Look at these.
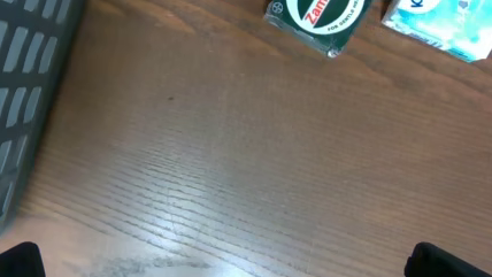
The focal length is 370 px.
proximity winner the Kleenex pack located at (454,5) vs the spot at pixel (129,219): the Kleenex pack located at (454,5)
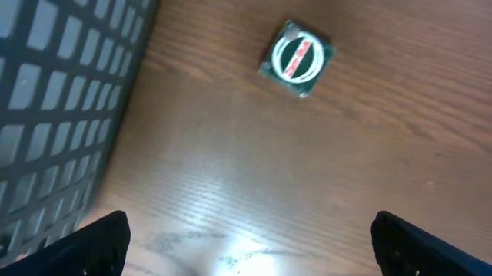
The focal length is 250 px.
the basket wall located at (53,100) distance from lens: 16.5 cm
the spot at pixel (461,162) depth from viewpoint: 30.6 cm
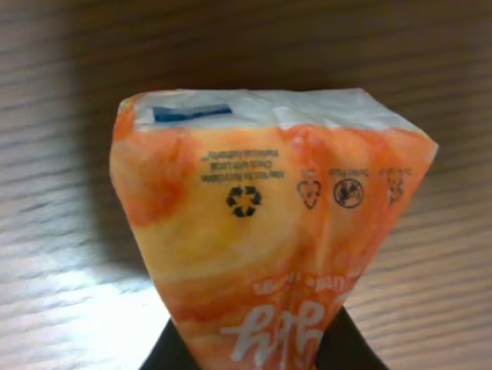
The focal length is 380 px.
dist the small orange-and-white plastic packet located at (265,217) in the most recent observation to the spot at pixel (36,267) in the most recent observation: 6.5 cm
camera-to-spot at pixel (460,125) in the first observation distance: 30.5 cm
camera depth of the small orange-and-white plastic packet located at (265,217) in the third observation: 6.1 cm
